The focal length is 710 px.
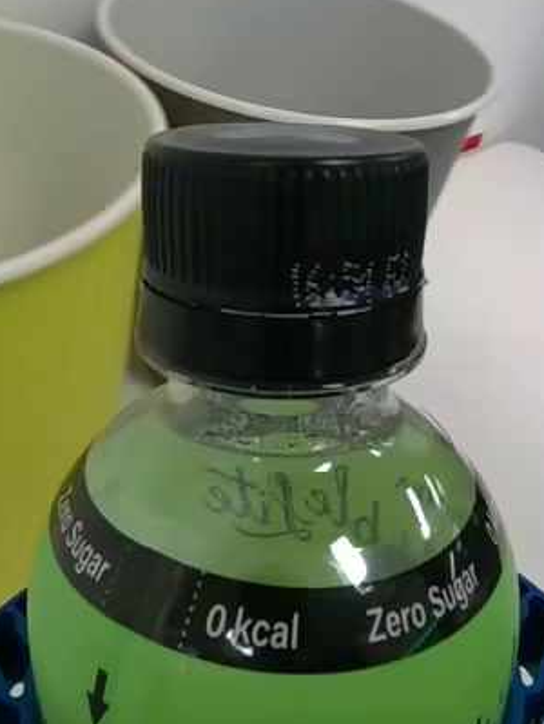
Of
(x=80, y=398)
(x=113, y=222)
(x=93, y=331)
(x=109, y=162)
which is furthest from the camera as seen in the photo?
(x=109, y=162)

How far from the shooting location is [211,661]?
84 mm

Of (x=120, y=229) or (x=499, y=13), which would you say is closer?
(x=120, y=229)

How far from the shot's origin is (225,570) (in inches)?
3.41

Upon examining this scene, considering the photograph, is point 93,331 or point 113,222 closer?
point 113,222

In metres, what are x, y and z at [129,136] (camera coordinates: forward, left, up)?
(0.284, 0.057, 0.091)

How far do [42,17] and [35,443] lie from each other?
231 millimetres

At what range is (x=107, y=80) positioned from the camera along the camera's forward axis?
0.961 feet

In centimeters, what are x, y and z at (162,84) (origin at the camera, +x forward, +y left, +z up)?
(29.8, 4.7, 11.8)

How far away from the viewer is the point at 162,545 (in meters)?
0.09

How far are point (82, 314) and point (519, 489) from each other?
1.085 feet

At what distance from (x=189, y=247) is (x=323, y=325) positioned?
0.73 inches

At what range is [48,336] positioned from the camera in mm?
222

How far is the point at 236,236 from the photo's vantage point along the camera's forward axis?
0.267ft

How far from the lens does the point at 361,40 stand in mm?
443

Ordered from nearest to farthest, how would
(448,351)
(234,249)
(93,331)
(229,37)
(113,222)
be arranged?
(234,249)
(113,222)
(93,331)
(229,37)
(448,351)

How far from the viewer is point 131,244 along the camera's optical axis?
24.1 centimetres

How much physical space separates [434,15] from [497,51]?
31.6cm

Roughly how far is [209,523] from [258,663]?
1.7cm

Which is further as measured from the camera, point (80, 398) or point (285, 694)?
point (80, 398)

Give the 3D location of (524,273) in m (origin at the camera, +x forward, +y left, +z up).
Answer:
(0.631, -0.226, 0.080)

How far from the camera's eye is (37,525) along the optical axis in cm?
30.3
